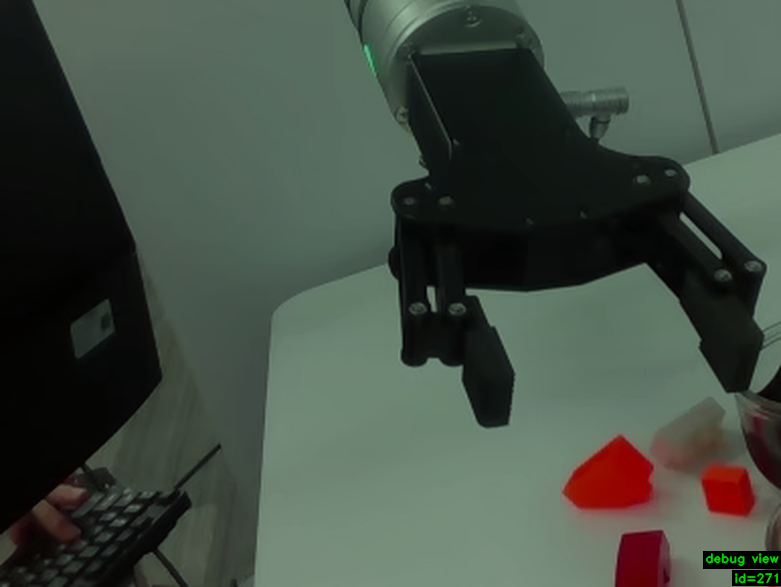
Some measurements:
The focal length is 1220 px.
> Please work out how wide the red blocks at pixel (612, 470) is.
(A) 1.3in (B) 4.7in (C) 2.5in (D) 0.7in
A
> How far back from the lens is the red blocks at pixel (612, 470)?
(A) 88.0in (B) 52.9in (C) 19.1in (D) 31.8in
C
